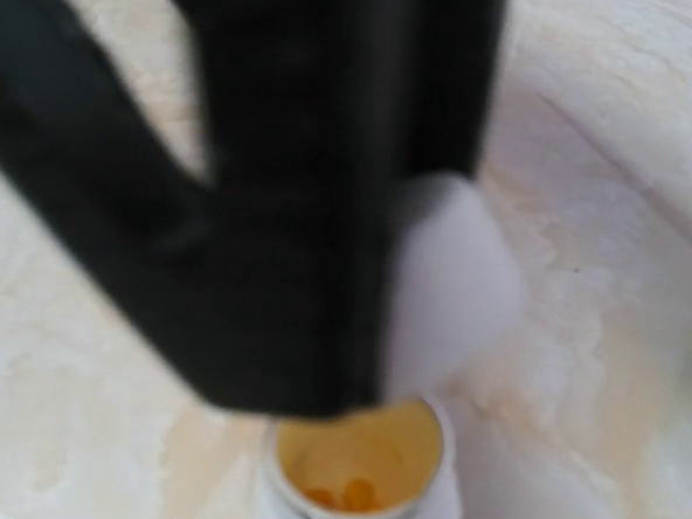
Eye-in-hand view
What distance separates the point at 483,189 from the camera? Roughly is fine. 8 in
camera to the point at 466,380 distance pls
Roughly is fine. 6 in
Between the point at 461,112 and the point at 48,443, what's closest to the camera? The point at 461,112
